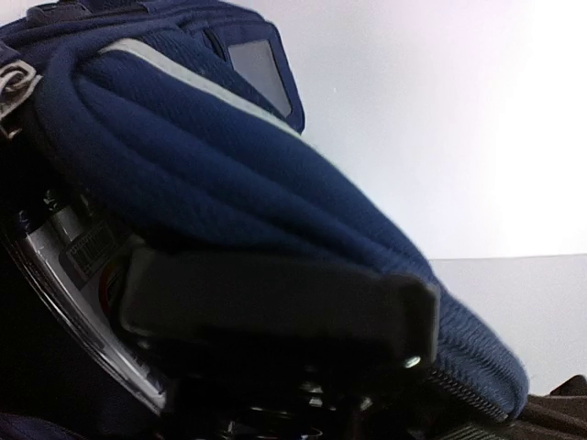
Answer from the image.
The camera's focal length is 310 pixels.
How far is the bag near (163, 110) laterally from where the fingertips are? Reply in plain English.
Close to 3.2 centimeters to the left.
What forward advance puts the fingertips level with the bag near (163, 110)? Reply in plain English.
1.6 centimeters or so.
